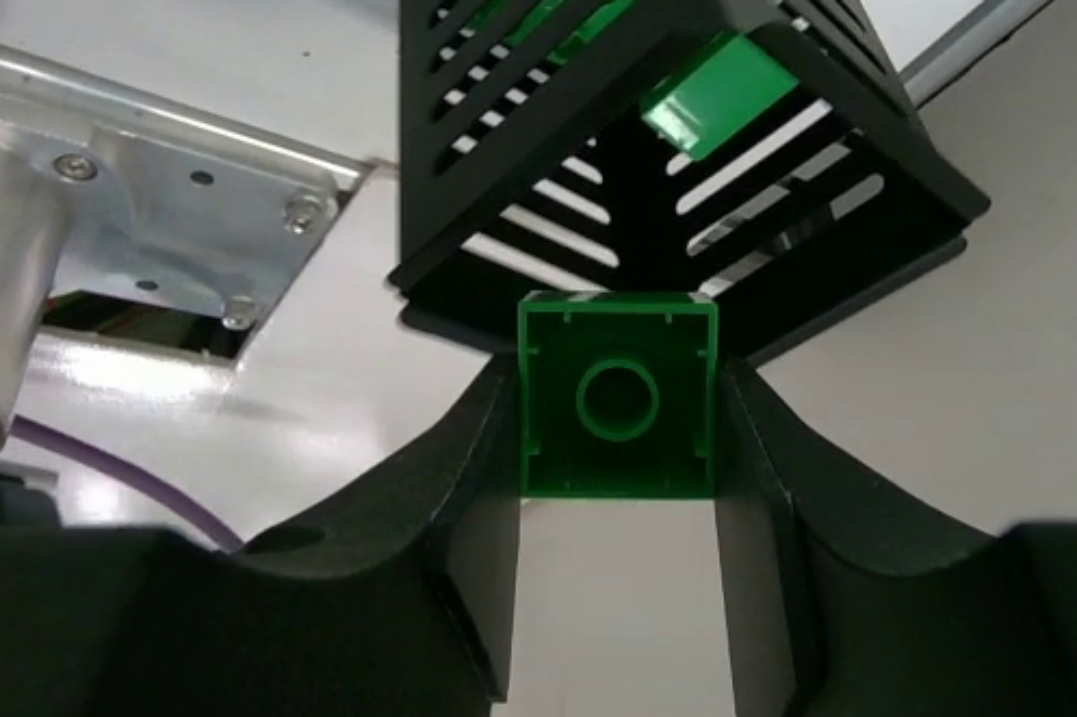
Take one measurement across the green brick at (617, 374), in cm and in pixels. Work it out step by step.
Real size ≈ 3.2 cm
Endpoints: (617, 295), (617, 497)
Size in the image = 497 - 295 = 202 px
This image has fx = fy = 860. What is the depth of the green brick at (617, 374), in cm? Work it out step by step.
Distance = focal length * real size / size in the image = 860 * 3.2 / 202 = 13.6 cm
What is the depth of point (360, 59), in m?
0.23
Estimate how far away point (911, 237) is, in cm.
16.5
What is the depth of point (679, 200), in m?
0.21
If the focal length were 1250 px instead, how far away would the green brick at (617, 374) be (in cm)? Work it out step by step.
Distance = focal length * real size / size in the image = 1250 * 3.2 / 202 = 19.8 cm
